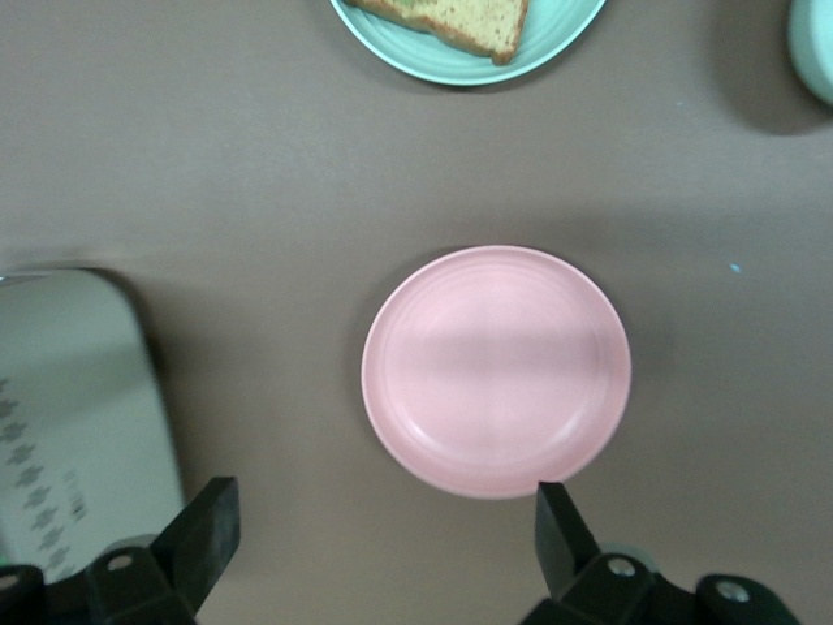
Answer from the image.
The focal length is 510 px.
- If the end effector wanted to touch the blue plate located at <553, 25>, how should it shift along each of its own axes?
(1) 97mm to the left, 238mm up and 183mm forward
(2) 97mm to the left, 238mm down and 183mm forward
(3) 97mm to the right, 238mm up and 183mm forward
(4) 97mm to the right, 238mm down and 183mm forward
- (3)
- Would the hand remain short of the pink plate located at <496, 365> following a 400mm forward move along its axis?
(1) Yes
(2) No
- (2)
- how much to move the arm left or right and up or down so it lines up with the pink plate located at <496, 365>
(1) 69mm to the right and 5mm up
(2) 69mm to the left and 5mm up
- (1)
